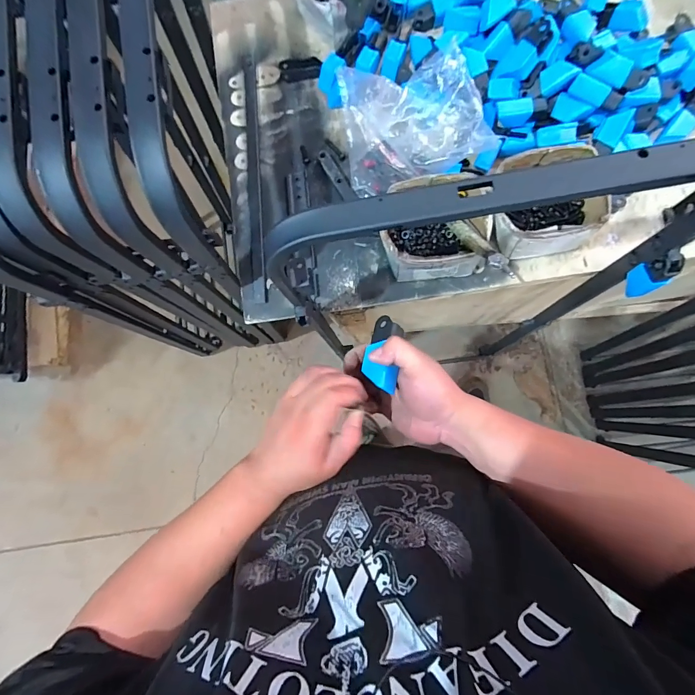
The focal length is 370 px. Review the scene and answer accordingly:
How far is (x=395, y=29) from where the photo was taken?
67.2cm

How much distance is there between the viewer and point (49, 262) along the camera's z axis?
0.491 metres

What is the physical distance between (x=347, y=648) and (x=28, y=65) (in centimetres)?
59.6

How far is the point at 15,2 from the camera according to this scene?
15.59 inches

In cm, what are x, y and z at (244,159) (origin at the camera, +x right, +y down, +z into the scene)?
(-19.1, -34.8, 68.2)

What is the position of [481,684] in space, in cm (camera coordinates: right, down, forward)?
(6.5, 16.3, 17.9)

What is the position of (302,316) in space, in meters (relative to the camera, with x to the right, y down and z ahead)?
(-0.062, -0.042, 0.509)

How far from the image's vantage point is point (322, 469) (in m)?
0.355

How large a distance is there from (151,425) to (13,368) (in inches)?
20.27

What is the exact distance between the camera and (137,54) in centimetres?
36.4

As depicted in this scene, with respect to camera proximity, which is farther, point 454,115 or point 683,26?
point 683,26

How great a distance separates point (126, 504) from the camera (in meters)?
1.448

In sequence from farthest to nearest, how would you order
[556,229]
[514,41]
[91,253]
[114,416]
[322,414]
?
[114,416] > [514,41] > [556,229] > [91,253] > [322,414]

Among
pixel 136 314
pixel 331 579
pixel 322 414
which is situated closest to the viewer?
pixel 331 579

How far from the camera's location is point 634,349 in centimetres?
112.2

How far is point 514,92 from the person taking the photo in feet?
1.977

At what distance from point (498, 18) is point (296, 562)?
2.732ft

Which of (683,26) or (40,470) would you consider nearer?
(683,26)

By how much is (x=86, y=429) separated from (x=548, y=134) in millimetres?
1796

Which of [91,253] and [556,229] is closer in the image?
[91,253]

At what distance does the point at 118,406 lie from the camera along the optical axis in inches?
61.12

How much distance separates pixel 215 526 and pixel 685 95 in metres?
0.953

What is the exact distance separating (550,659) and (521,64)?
2.435 feet
